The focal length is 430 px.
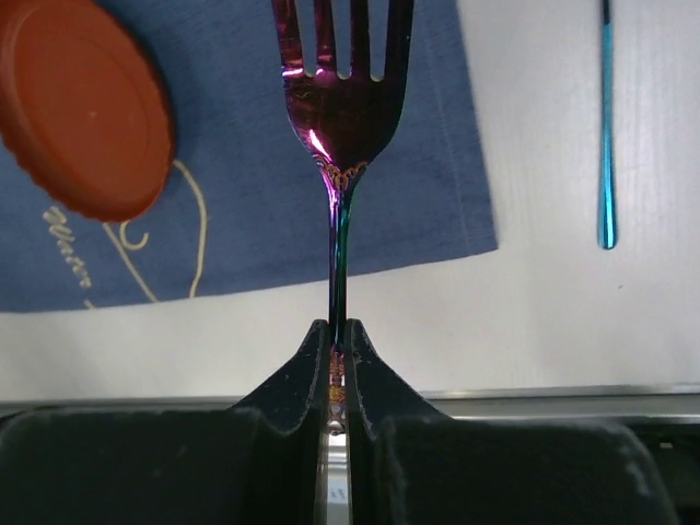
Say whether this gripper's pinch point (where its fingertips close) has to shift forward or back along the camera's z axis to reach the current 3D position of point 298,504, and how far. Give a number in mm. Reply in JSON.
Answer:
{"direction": "back", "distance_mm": 94}

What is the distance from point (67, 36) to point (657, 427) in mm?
537

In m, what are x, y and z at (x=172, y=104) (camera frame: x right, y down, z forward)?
(-0.132, -0.121, 0.317)

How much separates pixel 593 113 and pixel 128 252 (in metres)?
0.387

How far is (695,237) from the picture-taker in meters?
0.267

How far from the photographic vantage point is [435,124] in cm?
27.3

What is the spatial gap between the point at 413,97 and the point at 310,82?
0.166 m

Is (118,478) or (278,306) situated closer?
(118,478)

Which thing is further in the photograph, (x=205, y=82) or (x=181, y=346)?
(x=181, y=346)

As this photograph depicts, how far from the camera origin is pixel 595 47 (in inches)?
9.32

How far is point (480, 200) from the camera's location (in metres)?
0.288

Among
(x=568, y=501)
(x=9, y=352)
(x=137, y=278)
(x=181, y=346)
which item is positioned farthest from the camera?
(x=9, y=352)

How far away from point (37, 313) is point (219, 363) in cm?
22.6

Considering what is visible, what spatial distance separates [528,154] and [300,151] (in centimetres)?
15.4

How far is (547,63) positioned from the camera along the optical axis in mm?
246

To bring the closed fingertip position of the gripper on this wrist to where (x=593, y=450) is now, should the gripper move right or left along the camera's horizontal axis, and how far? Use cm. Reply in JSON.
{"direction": "right", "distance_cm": 2.2}

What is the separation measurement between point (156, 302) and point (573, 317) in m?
0.365

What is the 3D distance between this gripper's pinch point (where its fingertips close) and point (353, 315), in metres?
0.216

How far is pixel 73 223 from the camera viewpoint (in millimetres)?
399

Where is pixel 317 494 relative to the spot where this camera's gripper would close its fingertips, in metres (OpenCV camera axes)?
(-0.001, 0.013, -0.088)

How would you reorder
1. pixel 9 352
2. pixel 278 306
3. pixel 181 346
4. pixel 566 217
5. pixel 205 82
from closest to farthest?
1. pixel 566 217
2. pixel 205 82
3. pixel 278 306
4. pixel 181 346
5. pixel 9 352

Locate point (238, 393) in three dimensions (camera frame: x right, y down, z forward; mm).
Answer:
(-117, 134, 450)

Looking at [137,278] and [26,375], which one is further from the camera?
[26,375]

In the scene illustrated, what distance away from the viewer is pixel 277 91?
29.2 centimetres

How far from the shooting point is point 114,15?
0.297 m

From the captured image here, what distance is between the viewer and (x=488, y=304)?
1.072ft

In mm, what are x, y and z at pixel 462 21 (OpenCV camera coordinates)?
(65, -143, 247)
